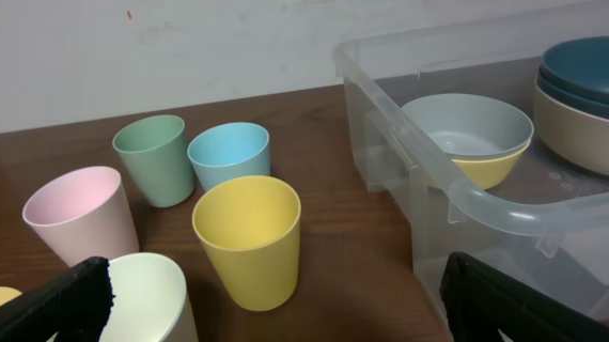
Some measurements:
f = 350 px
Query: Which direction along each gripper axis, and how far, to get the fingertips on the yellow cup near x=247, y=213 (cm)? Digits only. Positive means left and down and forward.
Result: +1.8, +9.9, +16.2
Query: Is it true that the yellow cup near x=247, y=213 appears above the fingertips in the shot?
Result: Yes.
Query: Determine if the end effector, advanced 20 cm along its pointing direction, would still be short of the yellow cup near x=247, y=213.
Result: No.
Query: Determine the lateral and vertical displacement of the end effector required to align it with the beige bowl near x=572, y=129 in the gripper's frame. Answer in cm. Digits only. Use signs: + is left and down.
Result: -26.9, +4.6
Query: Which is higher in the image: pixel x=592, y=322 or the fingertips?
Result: The fingertips.
